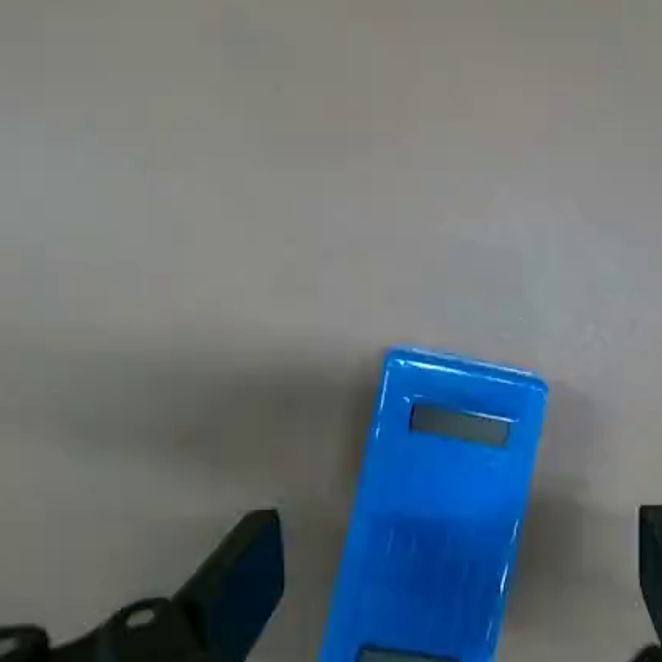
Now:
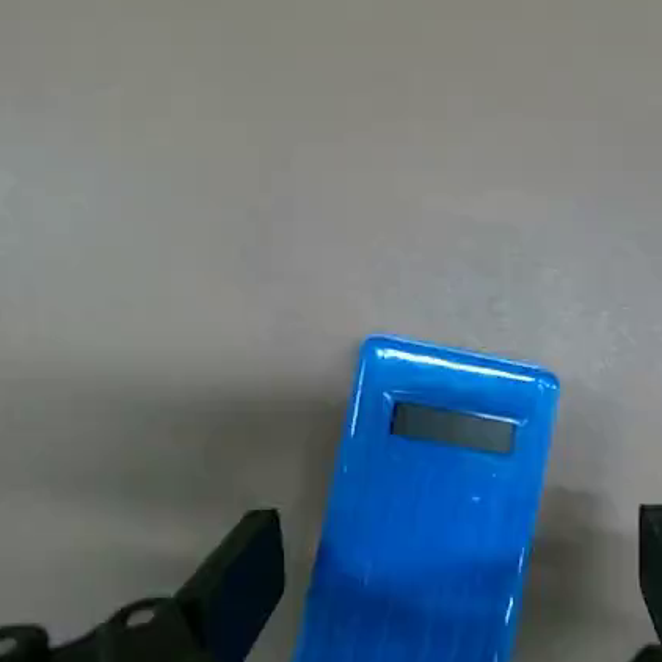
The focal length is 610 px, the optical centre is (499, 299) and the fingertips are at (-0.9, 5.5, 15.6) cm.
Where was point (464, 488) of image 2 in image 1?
[466, 475]
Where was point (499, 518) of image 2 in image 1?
[494, 500]
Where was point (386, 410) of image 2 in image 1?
[406, 410]
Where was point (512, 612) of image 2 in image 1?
[506, 579]
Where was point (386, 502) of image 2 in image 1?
[404, 486]
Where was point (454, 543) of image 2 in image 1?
[457, 520]
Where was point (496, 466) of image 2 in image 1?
[494, 456]
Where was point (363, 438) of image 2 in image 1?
[386, 434]
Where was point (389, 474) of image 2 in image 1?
[407, 463]
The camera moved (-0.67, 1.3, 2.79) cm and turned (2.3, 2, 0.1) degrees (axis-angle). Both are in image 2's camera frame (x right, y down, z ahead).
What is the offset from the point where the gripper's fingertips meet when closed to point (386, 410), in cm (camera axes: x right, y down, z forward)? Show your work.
In image 1: (406, 410)
Lens distortion: small
With the camera's turn undone = (406, 410) rotated by (-2.3, -2, -0.1) degrees = (383, 436)
Parallax in y = 436 - 410 = 26 px
Pixels from centre = 436 - 299 = 137 px
Depth = (focal length · move down - pixels from centre · move ahead) / parallax = (610 · 1.3 - 137 · 2.79) / 26 = (793 - 382.23) / 26 = 410.77 / 26 = 15.8 cm
Right of the camera = (x - centre x) · depth / focal length = (386 - 499) · 15.8 / 610 = -2.9 cm
Down from the camera = (y - centre y) · depth / focal length = (410 - 299) · 15.8 / 610 = 2.9 cm
From the fingertips = (right, down, depth) - fingertips = (-2.9, 2.9, 15.8) - (-0.9, 5.5, 15.6) = (-2.0, -2.6, 0.2) cm
If I closed now, would that point be between the fingertips? no
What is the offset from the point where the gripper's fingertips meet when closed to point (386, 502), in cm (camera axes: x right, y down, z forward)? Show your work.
In image 1: (404, 486)
Lens distortion: small
With the camera's turn undone = (404, 486) rotated by (-2.3, -2, -0.1) degrees = (381, 515)
Parallax in y = 515 - 502 = 13 px
Pixels from centre = 515 - 299 = 216 px
Depth = (focal length · move down - pixels from centre · move ahead) / parallax = (610 · 1.3 - 216 · 2.79) / 13 = (793 - 602.64) / 13 = 190.36 / 13 = 14.6 cm
Right of the camera = (x - centre x) · depth / focal length = (386 - 499) · 14.6 / 610 = -2.7 cm
Down from the camera = (y - centre y) · depth / focal length = (502 - 299) · 14.6 / 610 = 4.9 cm
From the fingertips = (right, down, depth) - fingertips = (-2.7, 4.9, 14.6) - (-0.9, 5.5, 15.6) = (-1.8, -0.6, -1.0) cm
If I closed now, would that point be between the fingertips? yes
